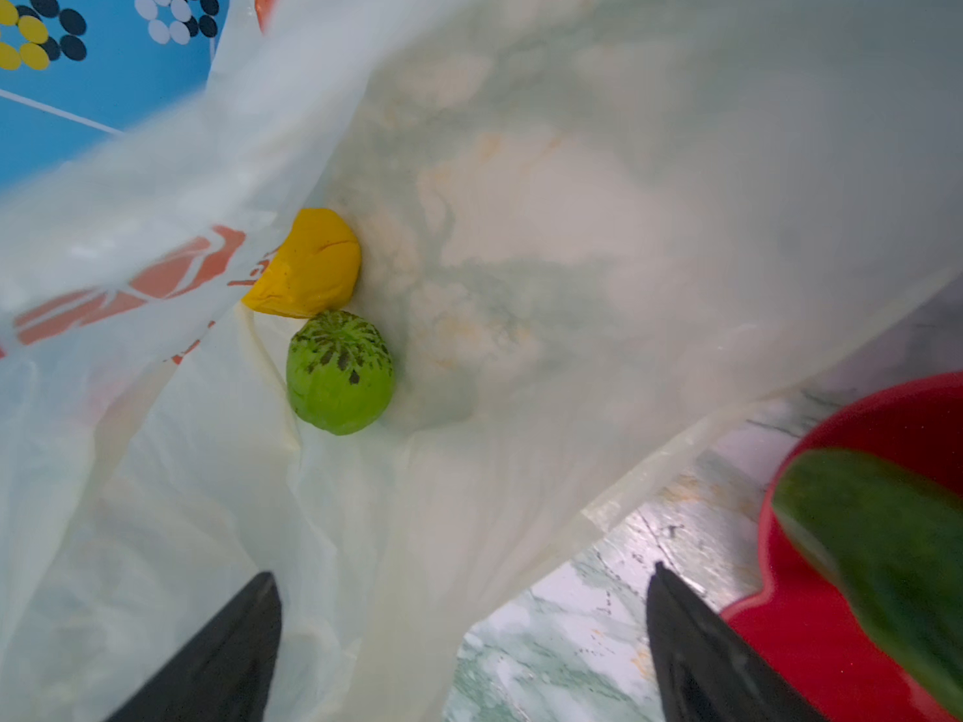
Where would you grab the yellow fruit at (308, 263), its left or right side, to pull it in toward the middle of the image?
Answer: right
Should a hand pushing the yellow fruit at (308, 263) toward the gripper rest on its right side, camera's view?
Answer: no
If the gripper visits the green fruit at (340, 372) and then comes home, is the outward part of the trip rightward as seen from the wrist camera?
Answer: no
